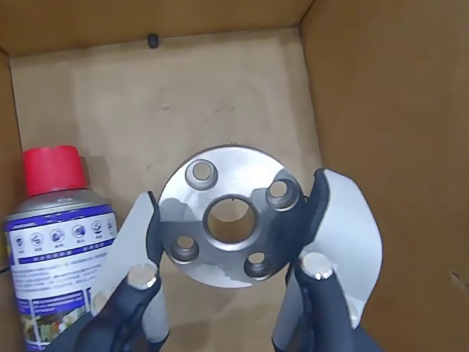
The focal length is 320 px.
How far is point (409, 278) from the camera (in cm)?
16.8
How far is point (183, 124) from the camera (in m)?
0.233
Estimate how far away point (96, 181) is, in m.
0.228
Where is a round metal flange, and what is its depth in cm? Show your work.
Pixel: (223, 253)
Endpoints: (218, 287), (238, 145)
Apparent span = sqrt((238 - 218)**2 + (287 - 145)**2) = 143 px
Real span ~ 5.4 cm
Distance = focal length * real span / apparent span = 320 * 5.4 / 143 = 12.1 cm
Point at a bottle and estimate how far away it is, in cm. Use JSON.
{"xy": [59, 236], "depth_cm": 16.6}
